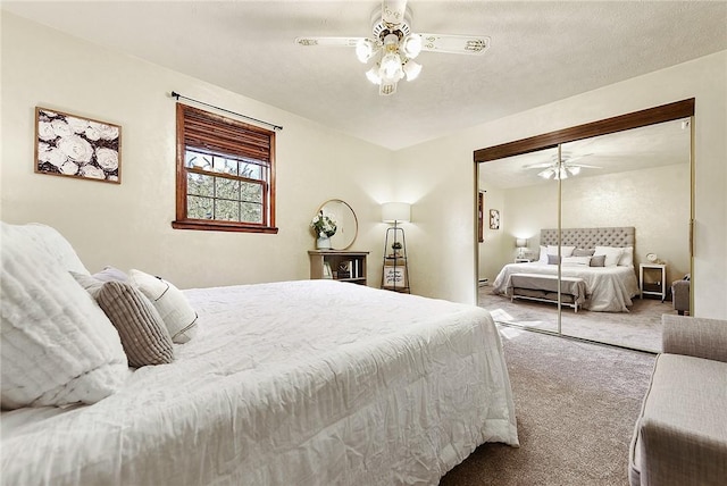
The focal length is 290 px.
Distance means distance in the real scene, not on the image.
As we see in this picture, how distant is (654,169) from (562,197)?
76 cm

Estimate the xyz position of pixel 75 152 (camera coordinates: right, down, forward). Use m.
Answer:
(-2.21, -0.69, 2.25)

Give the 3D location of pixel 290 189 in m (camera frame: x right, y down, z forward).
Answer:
(-0.89, -0.65, 3.56)

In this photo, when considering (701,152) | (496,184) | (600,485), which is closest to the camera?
(600,485)

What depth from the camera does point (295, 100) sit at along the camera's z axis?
323cm

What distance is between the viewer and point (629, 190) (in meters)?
2.94

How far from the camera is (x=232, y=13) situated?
79.2 inches

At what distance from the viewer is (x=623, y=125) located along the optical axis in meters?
2.85

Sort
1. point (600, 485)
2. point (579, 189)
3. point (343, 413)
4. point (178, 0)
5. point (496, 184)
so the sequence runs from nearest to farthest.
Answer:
1. point (343, 413)
2. point (600, 485)
3. point (178, 0)
4. point (579, 189)
5. point (496, 184)

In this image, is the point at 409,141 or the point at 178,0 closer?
the point at 178,0

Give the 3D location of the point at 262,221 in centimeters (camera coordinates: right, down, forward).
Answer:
(-116, -24, 338)

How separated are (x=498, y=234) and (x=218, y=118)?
354 cm

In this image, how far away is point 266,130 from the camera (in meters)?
3.35

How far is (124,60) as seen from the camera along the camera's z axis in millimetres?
2471

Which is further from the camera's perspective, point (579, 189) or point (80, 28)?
point (579, 189)

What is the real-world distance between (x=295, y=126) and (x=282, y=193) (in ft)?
2.85

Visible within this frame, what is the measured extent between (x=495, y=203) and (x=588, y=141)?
1138mm

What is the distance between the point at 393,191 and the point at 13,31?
416cm

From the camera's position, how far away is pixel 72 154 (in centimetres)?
224

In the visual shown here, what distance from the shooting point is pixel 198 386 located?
763mm

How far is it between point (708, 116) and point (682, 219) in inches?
34.3

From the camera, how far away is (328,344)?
41.7 inches

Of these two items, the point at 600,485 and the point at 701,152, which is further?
the point at 701,152
